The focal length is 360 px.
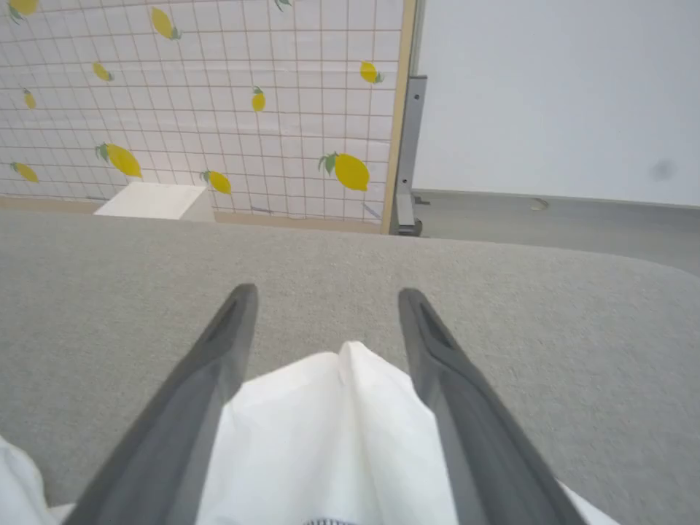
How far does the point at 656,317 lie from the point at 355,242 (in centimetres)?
25.3

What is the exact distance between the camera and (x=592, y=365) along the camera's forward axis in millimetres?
259

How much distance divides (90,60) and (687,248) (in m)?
1.551

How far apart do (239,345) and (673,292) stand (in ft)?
1.298

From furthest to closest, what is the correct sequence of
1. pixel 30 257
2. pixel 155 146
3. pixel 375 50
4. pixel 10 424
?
1. pixel 155 146
2. pixel 375 50
3. pixel 30 257
4. pixel 10 424

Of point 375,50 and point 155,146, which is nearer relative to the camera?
point 375,50

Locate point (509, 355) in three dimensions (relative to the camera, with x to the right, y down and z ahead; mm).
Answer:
(109, 64, 258)

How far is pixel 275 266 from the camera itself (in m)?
0.324

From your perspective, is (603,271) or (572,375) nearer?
(572,375)

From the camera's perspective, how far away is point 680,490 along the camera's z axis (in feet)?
0.649

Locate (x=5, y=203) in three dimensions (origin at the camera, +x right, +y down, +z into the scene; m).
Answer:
(-1.077, -0.185, 0.997)

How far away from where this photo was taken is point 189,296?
285 mm

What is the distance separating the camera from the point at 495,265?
34.4 cm

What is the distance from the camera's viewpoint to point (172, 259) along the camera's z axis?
1.062 feet

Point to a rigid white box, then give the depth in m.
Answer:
(153, 200), 0.847 m

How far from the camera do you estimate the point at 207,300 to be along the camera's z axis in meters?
0.283

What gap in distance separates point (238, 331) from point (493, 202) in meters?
1.118

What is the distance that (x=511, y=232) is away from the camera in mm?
1056
